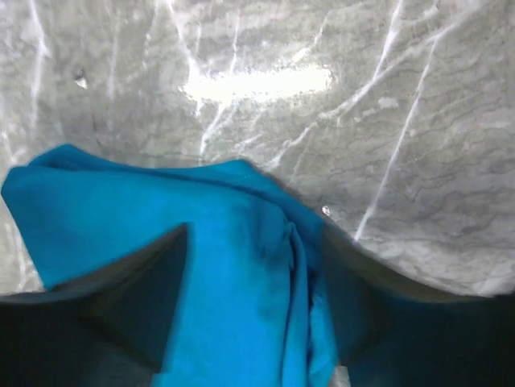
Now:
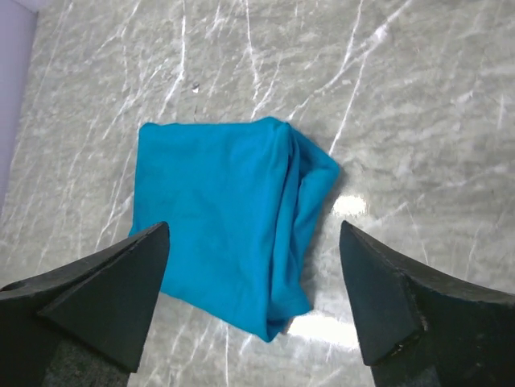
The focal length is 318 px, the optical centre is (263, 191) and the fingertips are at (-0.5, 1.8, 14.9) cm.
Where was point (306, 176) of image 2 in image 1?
[319, 294]
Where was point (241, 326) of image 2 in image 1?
out of view
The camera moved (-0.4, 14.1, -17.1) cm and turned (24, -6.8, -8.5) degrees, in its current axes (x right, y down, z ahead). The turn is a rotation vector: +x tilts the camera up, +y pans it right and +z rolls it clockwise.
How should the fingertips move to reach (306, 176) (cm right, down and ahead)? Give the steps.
Same point in image 1: (319, 294)
Lens distortion: small
Without the rotation = (319, 294) rotated by (-24, 6.8, 8.5) degrees = (349, 498)
Parallax in y = 498 - 176 = 322 px
Pixels from centre = 498 - 191 = 307 px
Depth = (focal length * move down - pixels from centre * move ahead) / parallax = (318 * 14.1 - 307 * (-17.1)) / 322 = (4483.8 - (-5249.7)) / 322 = 9733.5 / 322 = 30.2 cm
Right of the camera = (x - centre x) * depth / focal length = (306 - 263) * 30.2 / 318 = 4.1 cm
Down from the camera = (y - centre y) * depth / focal length = (176 - 191) * 30.2 / 318 = -1.4 cm
Offset = (right, down, depth) - fingertips = (4.1, -1.4, 30.2) - (-0.5, 1.8, 14.9) = (4.6, -3.2, 15.3) cm
Between the fingers? no
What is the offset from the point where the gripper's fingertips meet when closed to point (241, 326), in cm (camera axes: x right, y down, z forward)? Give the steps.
Same point in image 1: out of view, so can't triangulate
Depth by eye ≈ 29.6 cm
Right of the camera = (x - centre x) * depth / focal length = (241 - 263) * 29.6 / 318 = -2.0 cm
Down from the camera = (y - centre y) * depth / focal length = (326 - 191) * 29.6 / 318 = 12.6 cm
Offset = (right, down, depth) - fingertips = (-2.0, 12.6, 29.6) - (-0.5, 1.8, 14.9) = (-1.5, 10.8, 14.7) cm
Between the fingers? no
